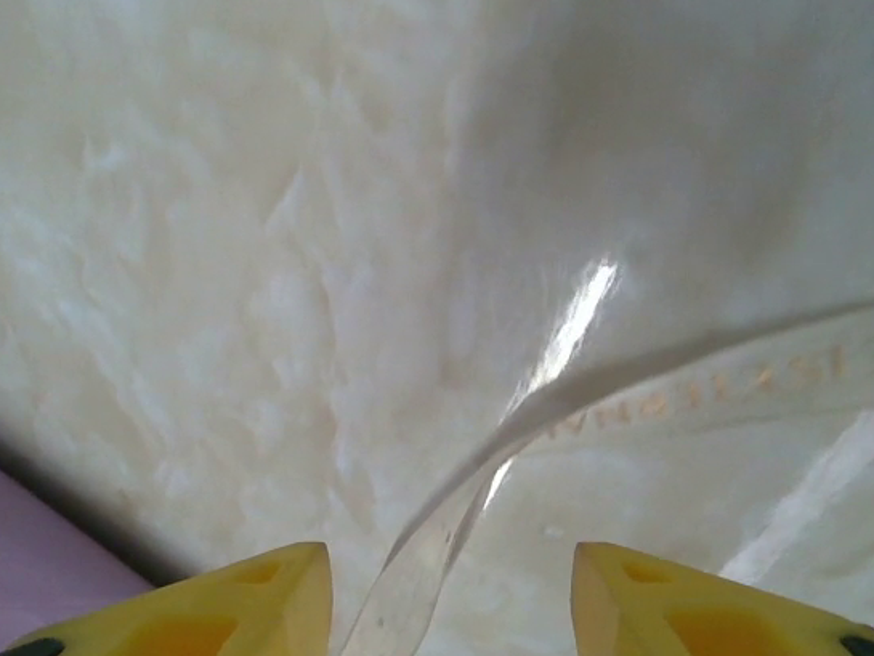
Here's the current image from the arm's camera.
the ribbon at 433,547 fingertip range (meters): 0.125
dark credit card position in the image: not in the image
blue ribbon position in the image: not in frame
